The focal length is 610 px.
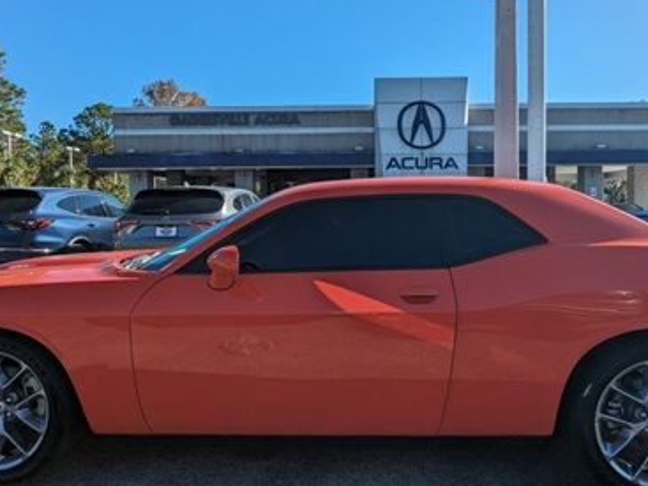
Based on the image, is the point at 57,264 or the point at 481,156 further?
the point at 481,156

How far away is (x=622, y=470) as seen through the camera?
9.06 feet

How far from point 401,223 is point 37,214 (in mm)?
6812

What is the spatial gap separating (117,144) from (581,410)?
25.3 m

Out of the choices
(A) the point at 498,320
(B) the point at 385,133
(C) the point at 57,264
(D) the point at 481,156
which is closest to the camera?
(A) the point at 498,320

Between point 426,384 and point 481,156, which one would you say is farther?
point 481,156

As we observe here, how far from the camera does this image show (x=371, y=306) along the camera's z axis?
2790mm

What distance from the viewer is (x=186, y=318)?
289 cm

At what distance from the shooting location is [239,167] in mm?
24033

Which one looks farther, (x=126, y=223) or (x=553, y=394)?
(x=126, y=223)

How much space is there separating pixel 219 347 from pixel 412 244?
103cm

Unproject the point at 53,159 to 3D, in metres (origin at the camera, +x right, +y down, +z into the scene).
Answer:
(-20.31, -6.30, 46.99)

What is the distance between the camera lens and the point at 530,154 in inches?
310

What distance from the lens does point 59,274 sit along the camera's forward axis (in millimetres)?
3365

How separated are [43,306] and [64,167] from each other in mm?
48450

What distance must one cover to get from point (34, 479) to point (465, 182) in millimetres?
2602

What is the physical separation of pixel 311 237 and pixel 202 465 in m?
1.35

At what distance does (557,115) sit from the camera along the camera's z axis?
77.7 ft

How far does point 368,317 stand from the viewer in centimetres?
278

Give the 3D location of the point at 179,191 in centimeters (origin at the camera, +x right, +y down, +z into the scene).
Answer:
(-188, -67, 806)

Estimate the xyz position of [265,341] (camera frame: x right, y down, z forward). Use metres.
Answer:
(-0.26, 0.46, 2.84)

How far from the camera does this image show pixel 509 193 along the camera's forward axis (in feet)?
9.76

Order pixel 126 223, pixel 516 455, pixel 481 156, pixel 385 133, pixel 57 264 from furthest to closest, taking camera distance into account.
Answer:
pixel 481 156, pixel 385 133, pixel 126 223, pixel 57 264, pixel 516 455
